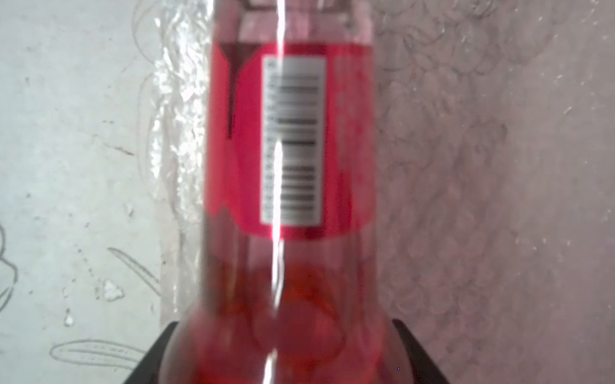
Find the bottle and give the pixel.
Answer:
(290, 166)

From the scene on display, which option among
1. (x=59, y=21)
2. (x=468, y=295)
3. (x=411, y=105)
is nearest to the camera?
(x=59, y=21)

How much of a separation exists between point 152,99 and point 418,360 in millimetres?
92

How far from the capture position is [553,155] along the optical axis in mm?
129

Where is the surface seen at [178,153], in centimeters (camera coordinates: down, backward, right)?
(-1.1, -9.8, -3.8)

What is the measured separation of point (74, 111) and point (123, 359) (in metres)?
0.072

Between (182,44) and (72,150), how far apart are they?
0.137 ft

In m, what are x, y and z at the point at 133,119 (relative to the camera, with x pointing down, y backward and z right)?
(-0.020, -0.092, -0.050)

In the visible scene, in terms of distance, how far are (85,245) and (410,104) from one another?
0.108m

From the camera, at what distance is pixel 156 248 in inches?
4.03

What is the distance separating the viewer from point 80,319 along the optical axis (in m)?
0.102

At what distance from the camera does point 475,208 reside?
0.413 feet

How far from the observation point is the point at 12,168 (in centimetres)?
8.8

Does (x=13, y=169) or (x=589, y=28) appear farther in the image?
(x=589, y=28)

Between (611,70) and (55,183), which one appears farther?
(611,70)

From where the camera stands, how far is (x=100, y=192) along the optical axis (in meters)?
0.095

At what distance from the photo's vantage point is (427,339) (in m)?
0.133

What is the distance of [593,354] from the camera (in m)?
0.154
